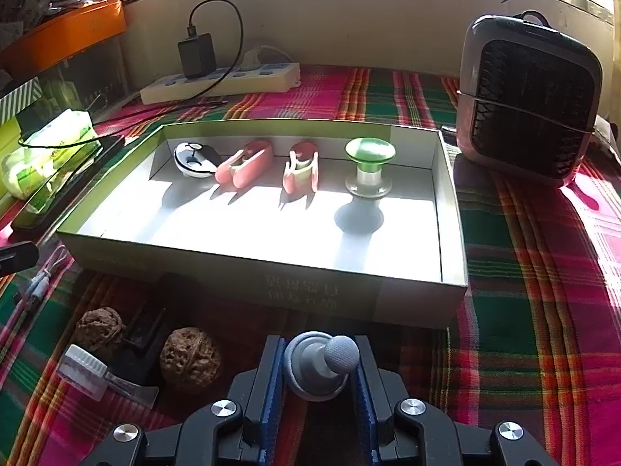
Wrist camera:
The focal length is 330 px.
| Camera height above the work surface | 0.139 m |
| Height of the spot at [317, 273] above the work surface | 0.034 m |
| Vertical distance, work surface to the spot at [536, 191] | 0.000 m |
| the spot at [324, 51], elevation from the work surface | 0.027 m |
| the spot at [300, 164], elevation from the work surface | 0.017 m |
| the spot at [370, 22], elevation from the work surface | 0.083 m |
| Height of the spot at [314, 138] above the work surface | 0.022 m |
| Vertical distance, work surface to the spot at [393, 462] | 0.060 m |
